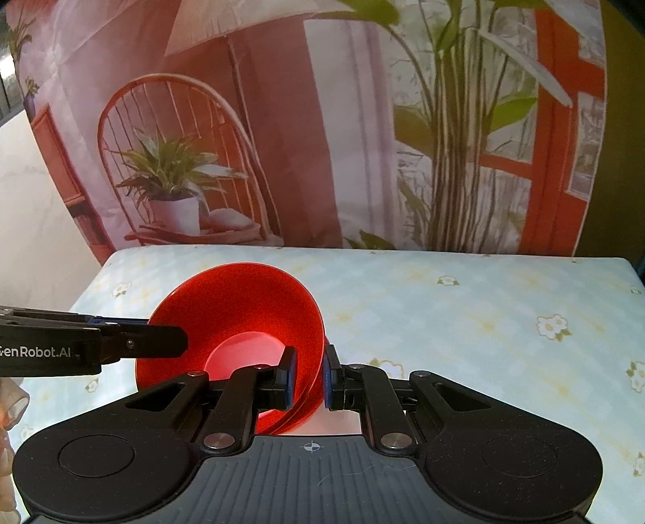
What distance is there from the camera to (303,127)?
1.240 ft

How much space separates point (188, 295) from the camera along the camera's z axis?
0.604 ft

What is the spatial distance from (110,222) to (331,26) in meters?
0.711

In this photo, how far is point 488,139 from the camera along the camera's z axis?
0.297 meters

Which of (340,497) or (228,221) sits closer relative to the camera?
(340,497)

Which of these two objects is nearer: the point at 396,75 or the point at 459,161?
the point at 396,75

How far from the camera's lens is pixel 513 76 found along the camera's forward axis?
22.8 centimetres

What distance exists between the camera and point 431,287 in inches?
13.14

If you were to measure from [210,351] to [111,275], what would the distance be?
1.431 feet

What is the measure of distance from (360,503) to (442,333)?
27.4 centimetres

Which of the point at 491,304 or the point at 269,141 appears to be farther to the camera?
the point at 269,141

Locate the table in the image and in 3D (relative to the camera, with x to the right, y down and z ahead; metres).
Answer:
(464, 323), at (0.162, 0.043, 0.286)

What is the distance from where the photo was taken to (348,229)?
0.480 m

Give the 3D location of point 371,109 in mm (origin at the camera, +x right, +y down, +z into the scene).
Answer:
(77, -218, 332)

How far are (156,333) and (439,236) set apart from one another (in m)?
0.408

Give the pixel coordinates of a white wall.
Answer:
(32, 202)

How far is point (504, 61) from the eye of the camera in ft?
0.721

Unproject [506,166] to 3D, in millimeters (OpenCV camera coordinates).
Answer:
(253, -149, 309)

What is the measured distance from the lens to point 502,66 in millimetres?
226

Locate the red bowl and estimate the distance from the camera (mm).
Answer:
[242,306], 194 mm
